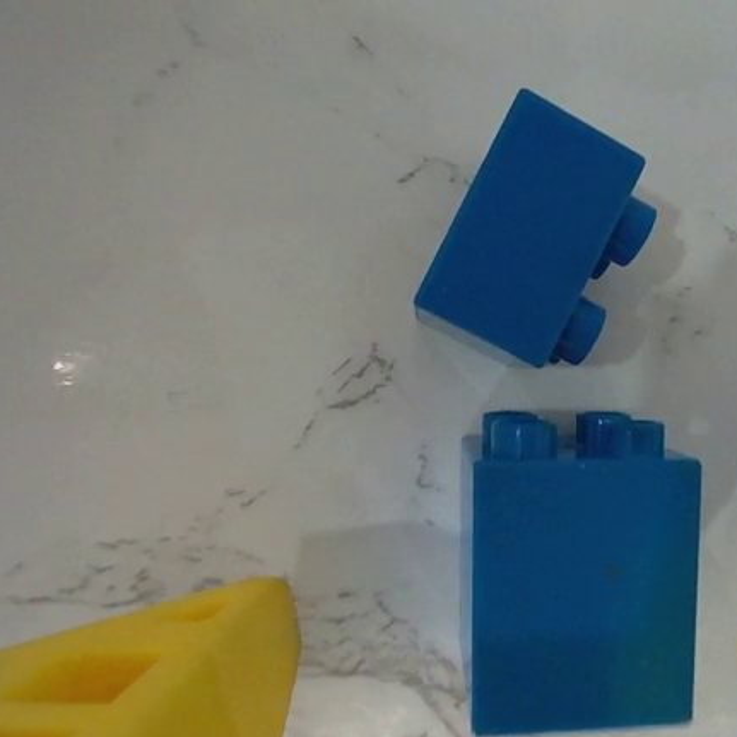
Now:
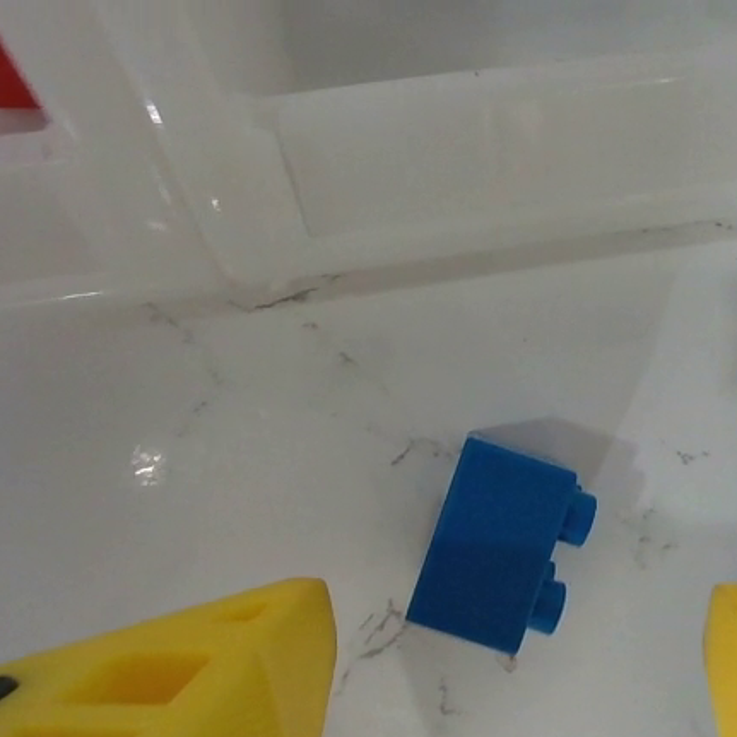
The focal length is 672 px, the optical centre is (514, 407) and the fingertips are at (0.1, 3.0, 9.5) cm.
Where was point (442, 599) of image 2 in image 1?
[462, 282]
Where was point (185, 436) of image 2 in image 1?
[144, 104]
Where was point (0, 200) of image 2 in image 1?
out of view
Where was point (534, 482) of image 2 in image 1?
[592, 159]
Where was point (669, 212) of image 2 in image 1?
out of view
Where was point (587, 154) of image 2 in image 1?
out of view
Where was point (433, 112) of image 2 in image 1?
out of view
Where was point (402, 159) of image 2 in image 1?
out of view
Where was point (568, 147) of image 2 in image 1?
out of view
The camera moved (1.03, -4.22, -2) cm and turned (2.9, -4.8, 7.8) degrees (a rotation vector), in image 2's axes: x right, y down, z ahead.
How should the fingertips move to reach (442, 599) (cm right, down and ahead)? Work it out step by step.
Match in image 1: (462, 282)
Lens distortion: small
Without the rotation = (462, 282) rotated by (-2.9, 4.8, -7.8) degrees = (504, 322)
Shift in y = 322 − 599 = -277 px
Pixels from centre = 322 − 407 = -85 px
Depth = (focal length × move down − pixels from centre × move ahead) / shift = (672 × (-4.22) − (-85) × (-2)) / (-277) = (-2835.84 − 170) / (-277) = -3005.84 / (-277) = 10.9 cm
Right of the camera = (x − centre x) × depth / focal length = (442 − 514) × 10.9 / 672 = -1.2 cm
Down from the camera = (y − centre y) × depth / focal length = (599 − 407) × 10.9 / 672 = 3.1 cm
From the fingertips = (right, down, depth) − fingertips = (-1.2, 3.1, 10.9) − (0.1, 3.0, 9.5) = (-1.3, 0.1, 1.4) cm
Would closing now pinch that exact spot? maybe
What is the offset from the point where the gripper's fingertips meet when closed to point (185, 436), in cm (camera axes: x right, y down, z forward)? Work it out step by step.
Match in image 1: (144, 104)
Lens distortion: small
Without the rotation = (144, 104) rotated by (-2.9, 4.8, -7.8) degrees = (188, 201)
Shift in y = 201 − 436 = -235 px
Pixels from centre = 201 − 407 = -206 px
Depth = (focal length × move down − pixels from centre × move ahead) / shift = (672 × (-4.22) − (-206) × (-2)) / (-235) = (-2835.84 − 412) / (-235) = -3247.84 / (-235) = 13.8 cm
Right of the camera = (x − centre x) × depth / focal length = (185 − 514) × 13.8 / 672 = -6.8 cm
Down from the camera = (y − centre y) × depth / focal length = (436 − 407) × 13.8 / 672 = 0.6 cm
From the fingertips = (right, down, depth) − fingertips = (-6.8, 0.6, 13.8) − (0.1, 3.0, 9.5) = (-6.9, -2.4, 4.3) cm
Would closing now pinch that exact spot? no
